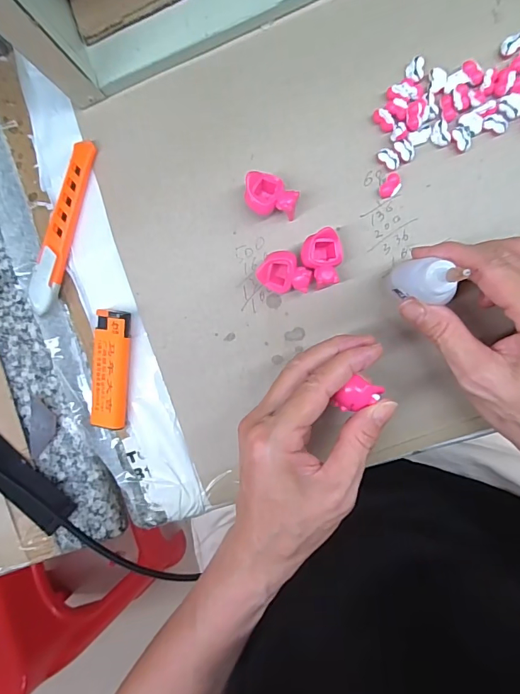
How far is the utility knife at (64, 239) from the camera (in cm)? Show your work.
Edges: (88, 141), (37, 314)
True span across the view ≈ 12.4 cm
Apparent span = √((88 - 37)² + (314 - 141)²) = 180 px
Focal length ≈ 440 px
Depth = focal length · true span / apparent span = 440 · 12.4 / 180 = 30.3 cm
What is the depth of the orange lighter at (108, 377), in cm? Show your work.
Edges: (114, 311), (108, 429)
True span across the view ≈ 8.0 cm
Apparent span = √((114 - 108)² + (429 - 311)²) = 118 px
Depth = focal length · true span / apparent span = 440 · 8.0 / 118 = 29.8 cm
